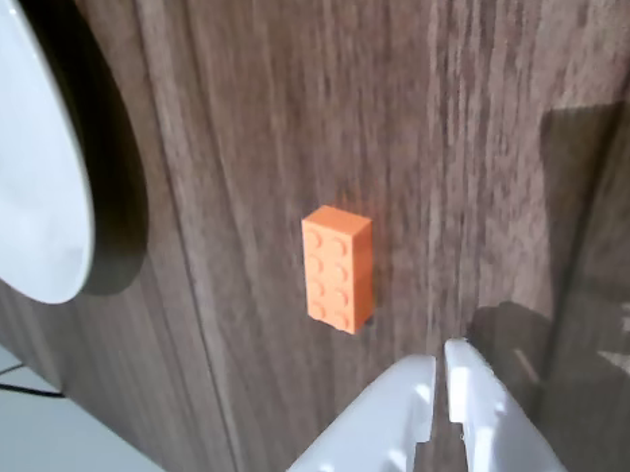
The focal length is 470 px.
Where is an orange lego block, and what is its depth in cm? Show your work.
Pixel: (337, 236)
Endpoints: (336, 209), (339, 328)
Size in the image = sqrt((339 - 336)^2 + (328 - 209)^2) = 119 px
Real size ≈ 3.4 cm
Distance from the camera = focal length * real size / size in the image = 470 * 3.4 / 119 = 13.4 cm
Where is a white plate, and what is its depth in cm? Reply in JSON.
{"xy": [41, 211], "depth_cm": 20.5}
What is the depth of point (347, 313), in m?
0.133
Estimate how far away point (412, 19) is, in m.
0.103
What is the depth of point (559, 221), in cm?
10.3
